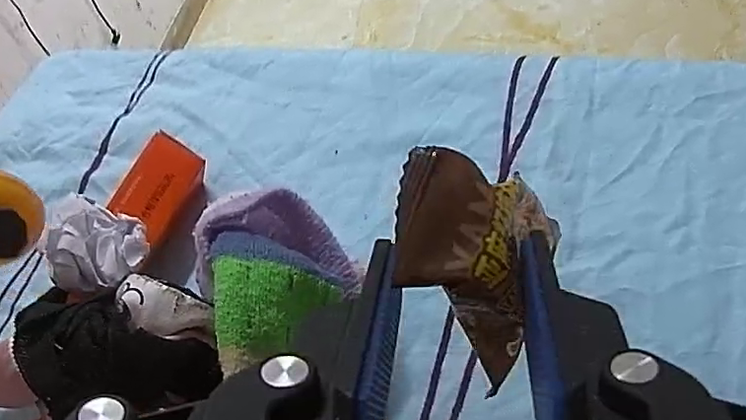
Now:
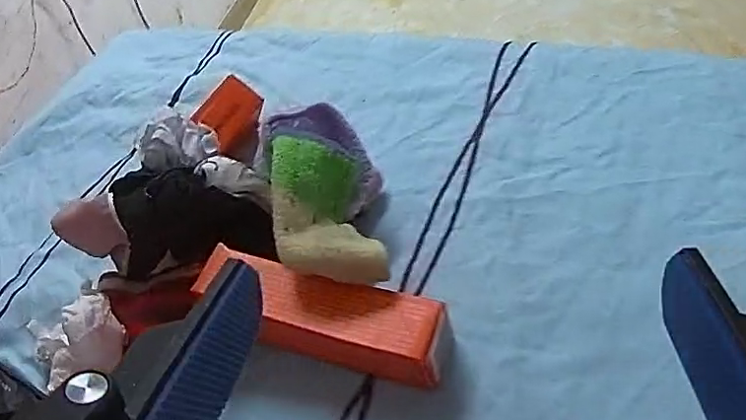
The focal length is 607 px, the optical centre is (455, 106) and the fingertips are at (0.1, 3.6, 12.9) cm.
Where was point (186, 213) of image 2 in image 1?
[109, 371]
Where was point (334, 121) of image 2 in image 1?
[298, 215]
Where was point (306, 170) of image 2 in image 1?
[265, 310]
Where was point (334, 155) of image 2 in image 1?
[303, 279]
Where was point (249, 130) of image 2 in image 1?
[188, 211]
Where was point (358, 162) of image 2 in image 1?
[337, 280]
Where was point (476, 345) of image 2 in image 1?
out of view
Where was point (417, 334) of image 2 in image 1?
out of view
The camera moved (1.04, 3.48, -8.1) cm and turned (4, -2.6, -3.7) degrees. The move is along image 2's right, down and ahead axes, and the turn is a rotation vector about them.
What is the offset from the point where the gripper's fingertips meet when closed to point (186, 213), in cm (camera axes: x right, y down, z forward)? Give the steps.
Same point in image 1: (109, 371)
Lens distortion: too large to triangulate
Depth ~ 21.2 cm
Right of the camera ~ -10.2 cm
Down from the camera ~ 4.1 cm
Offset = (right, down, depth) - fingertips = (-10.2, 4.1, 21.2) - (0.1, 3.6, 12.9) = (-10.3, 0.5, 8.3) cm
Would the fingertips close on that exact spot? no
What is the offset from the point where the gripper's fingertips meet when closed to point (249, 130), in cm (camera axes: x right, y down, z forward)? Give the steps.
Same point in image 1: (188, 211)
Lens distortion: large, but it has little effect on this depth
Corrected for the turn = (188, 211) rotated by (-4, 2.6, 3.7) degrees = (209, 236)
Disparity in y = 236 - 130 = 106 px
Pixels from centre = 236 - 106 = 130 px
Depth = (focal length * move down - pixels from centre * move ahead) / disparity = (607 * 3.48 - 130 * (-8.1)) / 106 = (2112.36 - (-1053)) / 106 = 3165.36 / 106 = 29.9 cm
Right of the camera ~ -10.5 cm
Down from the camera ~ 1.2 cm
Offset = (right, down, depth) - fingertips = (-10.5, 1.2, 29.9) - (0.1, 3.6, 12.9) = (-10.6, -2.4, 17.0) cm
Would the fingertips close on that exact spot? no
